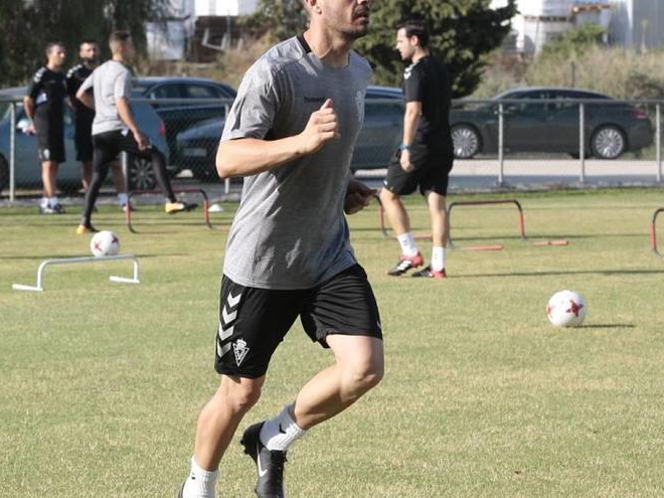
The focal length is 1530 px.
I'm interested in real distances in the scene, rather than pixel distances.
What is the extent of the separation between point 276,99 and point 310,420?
1.28 m

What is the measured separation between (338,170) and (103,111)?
41.6ft

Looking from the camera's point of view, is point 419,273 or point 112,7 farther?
point 112,7

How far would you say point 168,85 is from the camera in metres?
25.9

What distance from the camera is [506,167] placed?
28.4 meters

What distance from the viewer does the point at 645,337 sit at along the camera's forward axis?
33.5 ft

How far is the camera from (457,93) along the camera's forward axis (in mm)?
42242

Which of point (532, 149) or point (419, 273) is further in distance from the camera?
point (532, 149)

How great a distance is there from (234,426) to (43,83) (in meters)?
15.4

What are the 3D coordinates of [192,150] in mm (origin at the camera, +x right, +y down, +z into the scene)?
(-2202, -1558, 24205)

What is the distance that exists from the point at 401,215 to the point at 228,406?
8.04 meters

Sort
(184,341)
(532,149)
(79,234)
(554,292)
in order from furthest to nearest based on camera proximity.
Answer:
1. (532,149)
2. (79,234)
3. (554,292)
4. (184,341)

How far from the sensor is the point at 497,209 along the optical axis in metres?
22.9

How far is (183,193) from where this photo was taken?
23.7 m

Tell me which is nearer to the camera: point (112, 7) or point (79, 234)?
point (79, 234)

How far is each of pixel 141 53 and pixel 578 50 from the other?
27048mm

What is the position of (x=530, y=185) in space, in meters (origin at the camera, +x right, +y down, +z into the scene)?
(3.47, -1.11, 26.80)

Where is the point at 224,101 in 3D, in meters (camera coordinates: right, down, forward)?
(-1.68, -2.32, 24.09)

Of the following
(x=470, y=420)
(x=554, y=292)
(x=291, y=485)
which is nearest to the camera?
(x=291, y=485)

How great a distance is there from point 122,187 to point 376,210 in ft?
14.2

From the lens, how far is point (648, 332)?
10438 mm

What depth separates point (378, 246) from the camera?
651 inches

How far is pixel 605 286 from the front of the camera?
13097 millimetres
